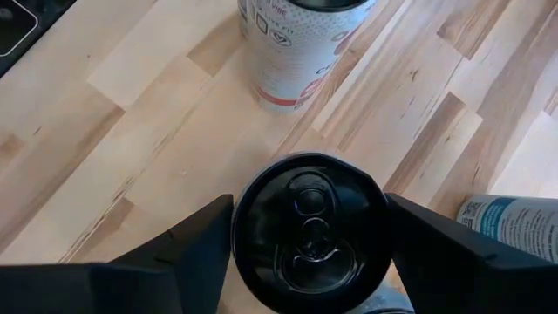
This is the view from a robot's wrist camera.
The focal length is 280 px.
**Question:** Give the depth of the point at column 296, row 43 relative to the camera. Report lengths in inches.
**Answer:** 5.0

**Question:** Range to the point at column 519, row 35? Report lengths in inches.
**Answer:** 11.2

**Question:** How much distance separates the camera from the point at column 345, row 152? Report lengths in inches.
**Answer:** 10.1

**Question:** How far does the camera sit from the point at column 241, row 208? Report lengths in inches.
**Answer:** 3.7

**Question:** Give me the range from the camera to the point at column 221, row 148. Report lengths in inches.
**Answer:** 9.6

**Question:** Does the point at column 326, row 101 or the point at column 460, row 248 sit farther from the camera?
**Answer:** point at column 326, row 101

